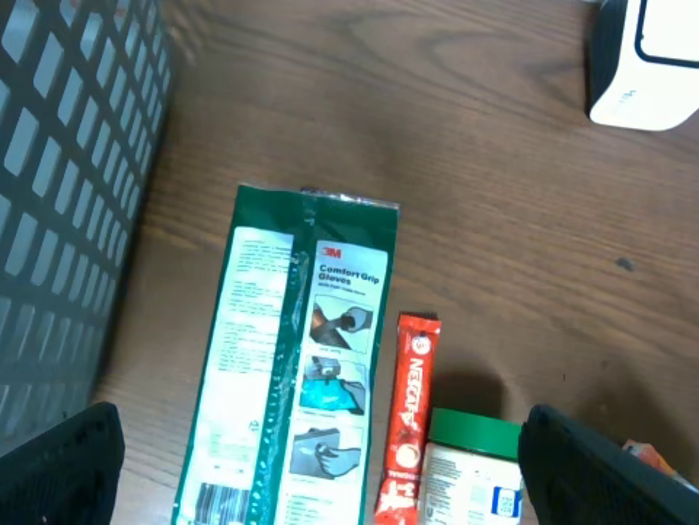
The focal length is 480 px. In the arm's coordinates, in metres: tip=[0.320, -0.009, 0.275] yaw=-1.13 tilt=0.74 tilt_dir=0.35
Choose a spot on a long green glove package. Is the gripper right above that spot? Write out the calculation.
Long green glove package: pixel (274, 468)
Going straight down, the gripper lands at: (287, 407)
Error right in the image ≈ -0.008 m
Error up in the image ≈ -0.043 m
Image right, in the arm's axes = (cos(yaw), sin(yaw)) = (cos(-1.13), sin(-1.13)) = (0.427, -0.904)
Image up, in the arm's axes = (-sin(yaw), cos(yaw)) = (0.904, 0.427)
Move = error right * image right + error up * image up = -0.008 * (0.427, -0.904) + (-0.043) * (0.904, 0.427) = (-0.042, -0.011) m
Goal = tip + move = (0.320, -0.009) + (-0.042, -0.011) = (0.278, -0.020) m
Distance to move = sqrt((-0.042)^2 + (-0.011)^2) = 0.043 m
Lined up (within 0.02 m)? 0.043 >= 0.02, so no
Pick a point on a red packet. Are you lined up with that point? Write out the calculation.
Red packet: pixel (420, 328)
Going straight down, the gripper lands at: (287, 407)
Error right in the image ≈ 0.105 m
Error up in the image ≈ 0.061 m
Image right, in the arm's axes = (cos(yaw), sin(yaw)) = (cos(-1.13), sin(-1.13)) = (0.427, -0.904)
Image up, in the arm's axes = (-sin(yaw), cos(yaw)) = (0.904, 0.427)
Move = error right * image right + error up * image up = 0.105 * (0.427, -0.904) + 0.061 * (0.904, 0.427) = (0.100, -0.069) m
Goal = tip + move = (0.320, -0.009) + (0.100, -0.069) = (0.420, -0.078) m
Distance to move = sqrt(0.100^2 + (-0.069)^2) = 0.121 m
Lined up (within 0.02 m)? 0.121 >= 0.02, so no
